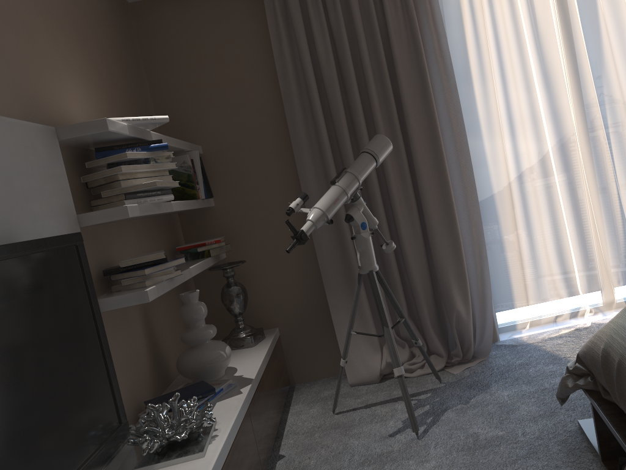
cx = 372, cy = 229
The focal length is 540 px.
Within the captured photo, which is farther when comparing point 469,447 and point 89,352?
point 469,447

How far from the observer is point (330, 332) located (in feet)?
11.3

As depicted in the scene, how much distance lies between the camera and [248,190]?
333 centimetres

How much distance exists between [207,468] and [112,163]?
1.23 m

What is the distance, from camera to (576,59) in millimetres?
3313

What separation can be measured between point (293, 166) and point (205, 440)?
6.08 feet

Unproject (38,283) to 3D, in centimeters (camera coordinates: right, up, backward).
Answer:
(-89, -14, -144)

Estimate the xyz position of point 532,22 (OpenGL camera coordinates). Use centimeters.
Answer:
(99, 127, -332)

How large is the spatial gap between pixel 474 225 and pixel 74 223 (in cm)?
215

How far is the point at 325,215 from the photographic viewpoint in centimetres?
248

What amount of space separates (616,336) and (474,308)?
1.55 m

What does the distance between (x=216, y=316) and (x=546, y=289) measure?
210 cm

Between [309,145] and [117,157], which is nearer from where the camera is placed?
[117,157]

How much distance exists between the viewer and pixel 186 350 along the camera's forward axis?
257 cm

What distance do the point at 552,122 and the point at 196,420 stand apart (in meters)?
2.67

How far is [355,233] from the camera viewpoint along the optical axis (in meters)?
2.67

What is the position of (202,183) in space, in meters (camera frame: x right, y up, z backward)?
(-0.96, 0.26, -3.05)

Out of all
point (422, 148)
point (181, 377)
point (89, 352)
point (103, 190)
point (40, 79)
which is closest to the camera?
point (89, 352)

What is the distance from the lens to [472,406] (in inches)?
104

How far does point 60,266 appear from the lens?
1.56 meters

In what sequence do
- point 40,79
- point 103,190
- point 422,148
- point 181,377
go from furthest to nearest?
point 422,148, point 181,377, point 103,190, point 40,79

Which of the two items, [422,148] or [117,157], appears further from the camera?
[422,148]

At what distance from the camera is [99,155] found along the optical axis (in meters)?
2.13
